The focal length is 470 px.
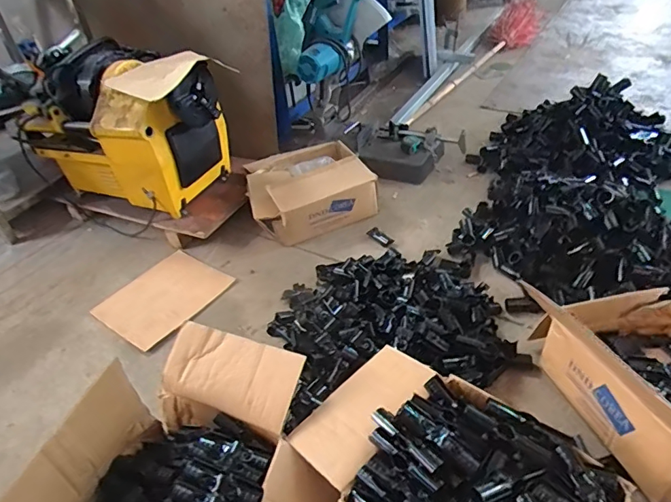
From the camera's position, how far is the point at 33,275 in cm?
145.2

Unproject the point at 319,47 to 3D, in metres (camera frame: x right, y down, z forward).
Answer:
(-0.050, -0.644, 1.486)

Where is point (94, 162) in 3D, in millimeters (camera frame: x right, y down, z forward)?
(-743, -272, 1444)

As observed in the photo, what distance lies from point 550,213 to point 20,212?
170.8 cm

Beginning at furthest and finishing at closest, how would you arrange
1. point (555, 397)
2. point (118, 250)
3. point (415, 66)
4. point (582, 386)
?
1. point (415, 66)
2. point (118, 250)
3. point (555, 397)
4. point (582, 386)

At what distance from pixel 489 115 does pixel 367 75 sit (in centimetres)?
62.2

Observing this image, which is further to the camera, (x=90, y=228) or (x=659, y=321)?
(x=90, y=228)

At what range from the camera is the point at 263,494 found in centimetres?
70.2

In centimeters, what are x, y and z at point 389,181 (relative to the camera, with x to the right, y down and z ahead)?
(18.7, -24.2, 164.0)

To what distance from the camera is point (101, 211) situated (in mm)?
1602

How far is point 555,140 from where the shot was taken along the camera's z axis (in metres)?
1.536

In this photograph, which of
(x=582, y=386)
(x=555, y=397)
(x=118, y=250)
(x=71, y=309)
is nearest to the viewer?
(x=582, y=386)

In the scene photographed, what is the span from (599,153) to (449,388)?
1.059m

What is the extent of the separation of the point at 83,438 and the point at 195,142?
88.9 centimetres

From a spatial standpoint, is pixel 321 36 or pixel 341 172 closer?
pixel 341 172

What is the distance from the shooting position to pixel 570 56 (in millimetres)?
2463

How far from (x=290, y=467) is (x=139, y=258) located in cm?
89.1

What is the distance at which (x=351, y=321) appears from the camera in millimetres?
1017

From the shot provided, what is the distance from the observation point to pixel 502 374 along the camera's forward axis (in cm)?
97.8

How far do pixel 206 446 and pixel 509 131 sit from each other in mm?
1533

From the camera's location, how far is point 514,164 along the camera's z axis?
1.550 meters

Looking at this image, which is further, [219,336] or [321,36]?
[321,36]

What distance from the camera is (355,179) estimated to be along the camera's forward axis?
4.556ft
